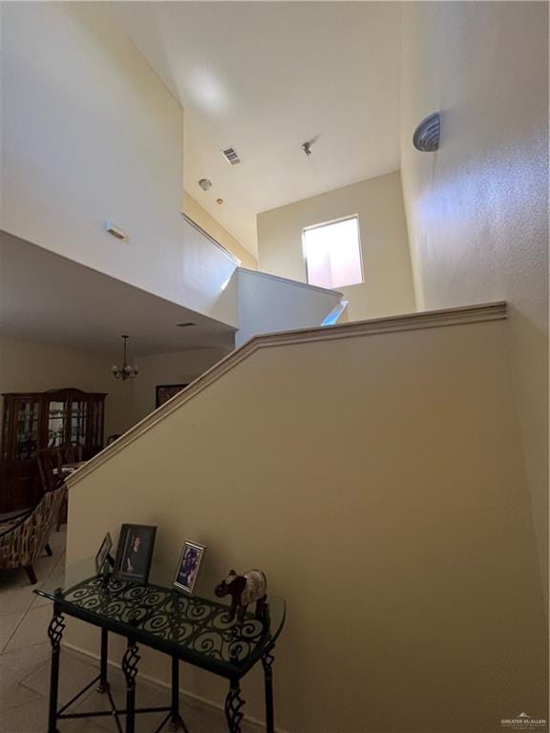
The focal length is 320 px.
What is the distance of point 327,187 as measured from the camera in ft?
19.0

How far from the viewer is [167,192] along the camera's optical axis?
12.9 feet

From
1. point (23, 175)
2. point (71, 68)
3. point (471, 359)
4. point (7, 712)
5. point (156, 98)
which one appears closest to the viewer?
point (471, 359)

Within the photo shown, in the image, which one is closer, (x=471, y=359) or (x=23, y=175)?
(x=471, y=359)

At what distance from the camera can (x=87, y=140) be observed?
2.93 meters

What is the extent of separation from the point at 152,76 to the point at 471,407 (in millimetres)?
5151

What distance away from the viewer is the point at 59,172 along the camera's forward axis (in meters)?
2.63

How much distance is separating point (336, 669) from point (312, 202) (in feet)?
21.1

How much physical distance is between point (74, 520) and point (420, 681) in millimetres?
1996

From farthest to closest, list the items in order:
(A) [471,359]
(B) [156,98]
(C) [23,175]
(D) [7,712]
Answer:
(B) [156,98] → (C) [23,175] → (D) [7,712] → (A) [471,359]

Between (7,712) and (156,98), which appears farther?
(156,98)

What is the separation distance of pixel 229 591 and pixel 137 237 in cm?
338

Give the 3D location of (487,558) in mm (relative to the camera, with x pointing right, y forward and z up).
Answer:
(763, 1139, -691)

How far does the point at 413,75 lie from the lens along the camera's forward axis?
2881 millimetres

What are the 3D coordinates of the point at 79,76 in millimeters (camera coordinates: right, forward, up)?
(-1814, 2945, 2692)

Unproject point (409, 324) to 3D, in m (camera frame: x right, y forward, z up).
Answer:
(0.56, 1.32, 0.17)

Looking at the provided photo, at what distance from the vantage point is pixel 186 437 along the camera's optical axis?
171 centimetres

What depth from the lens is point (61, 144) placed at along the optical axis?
268cm

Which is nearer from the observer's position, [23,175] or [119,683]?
[119,683]

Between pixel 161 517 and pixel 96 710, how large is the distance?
0.93m

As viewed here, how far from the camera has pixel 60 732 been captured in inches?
57.2

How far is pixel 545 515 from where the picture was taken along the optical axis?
38.8 inches

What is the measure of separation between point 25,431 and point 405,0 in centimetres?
699
